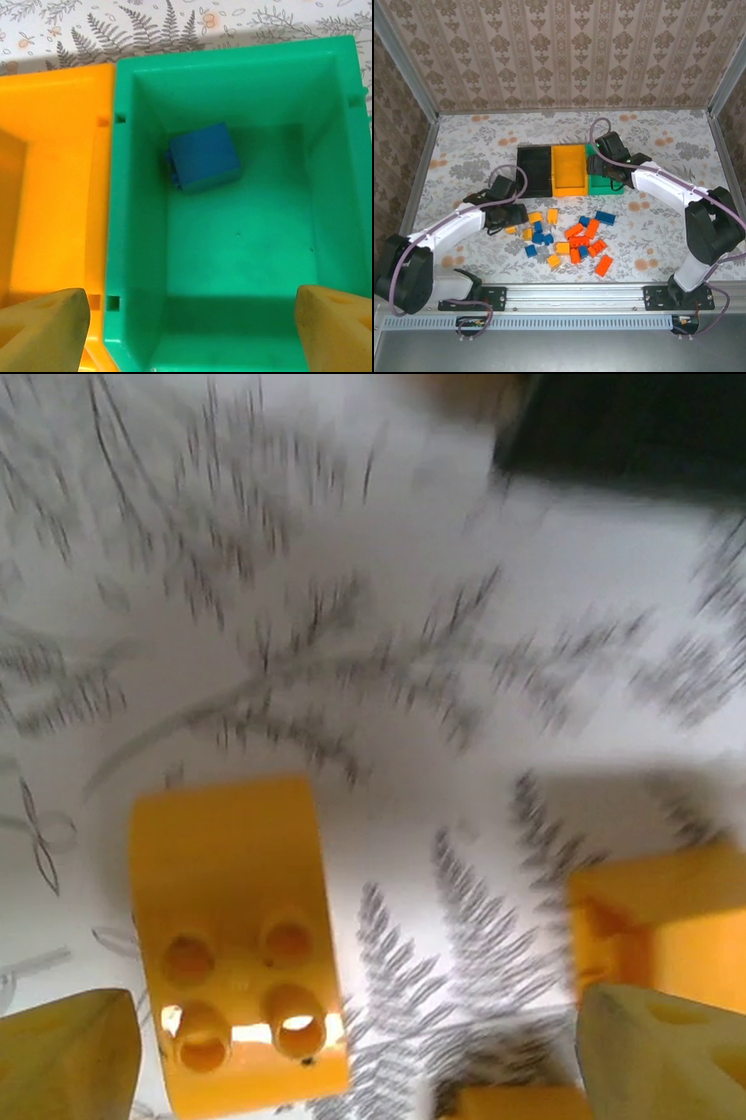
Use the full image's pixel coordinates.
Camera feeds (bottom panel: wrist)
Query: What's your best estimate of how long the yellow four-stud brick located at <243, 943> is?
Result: Measured end to end, the yellow four-stud brick located at <243, 943> is approximately 58 millimeters.
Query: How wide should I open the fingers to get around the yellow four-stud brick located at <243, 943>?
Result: Width-wise, the yellow four-stud brick located at <243, 943> comes in at 30 millimeters.
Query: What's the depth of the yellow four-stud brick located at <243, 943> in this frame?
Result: The yellow four-stud brick located at <243, 943> lies at roughly 104 millimeters from the camera.
